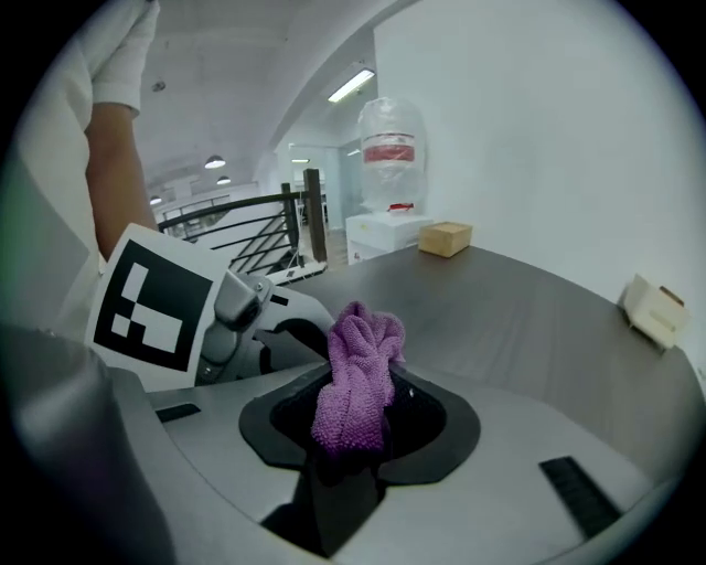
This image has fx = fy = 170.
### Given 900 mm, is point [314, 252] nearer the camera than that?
no

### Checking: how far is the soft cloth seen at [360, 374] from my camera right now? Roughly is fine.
~82 mm

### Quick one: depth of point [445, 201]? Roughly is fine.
~633 mm

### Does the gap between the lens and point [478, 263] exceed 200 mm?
yes

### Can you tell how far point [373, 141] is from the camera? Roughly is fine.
~504 mm

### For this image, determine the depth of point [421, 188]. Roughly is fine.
~622 mm

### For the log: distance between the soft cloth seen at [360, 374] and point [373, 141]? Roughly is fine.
~697 mm

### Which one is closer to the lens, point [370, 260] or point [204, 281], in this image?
point [204, 281]

